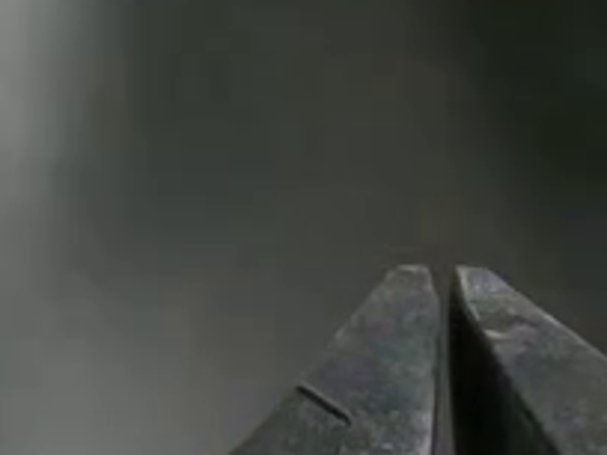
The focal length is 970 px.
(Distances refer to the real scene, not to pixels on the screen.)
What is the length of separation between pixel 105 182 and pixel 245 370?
71mm

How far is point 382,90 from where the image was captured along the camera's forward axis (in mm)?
299

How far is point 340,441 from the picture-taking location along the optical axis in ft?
0.224

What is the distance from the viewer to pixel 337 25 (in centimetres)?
31.2

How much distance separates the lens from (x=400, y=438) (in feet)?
0.226

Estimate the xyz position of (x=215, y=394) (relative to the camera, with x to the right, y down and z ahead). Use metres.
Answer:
(-0.022, 0.042, 0.253)

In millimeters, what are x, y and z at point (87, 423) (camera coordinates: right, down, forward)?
(-53, 49, 250)

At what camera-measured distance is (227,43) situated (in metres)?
0.310

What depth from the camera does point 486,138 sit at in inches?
11.38

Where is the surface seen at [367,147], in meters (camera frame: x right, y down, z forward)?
(0.020, -0.024, 0.289)

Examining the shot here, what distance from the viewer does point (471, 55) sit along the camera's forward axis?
305mm

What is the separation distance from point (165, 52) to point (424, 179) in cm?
9.3

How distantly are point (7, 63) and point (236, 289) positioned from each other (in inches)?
4.30

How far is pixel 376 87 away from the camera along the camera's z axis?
0.300m

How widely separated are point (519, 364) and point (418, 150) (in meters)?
0.211

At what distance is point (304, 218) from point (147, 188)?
0.047 m

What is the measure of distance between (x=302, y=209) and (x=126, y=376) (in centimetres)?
6.7

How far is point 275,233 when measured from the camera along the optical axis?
0.904 ft
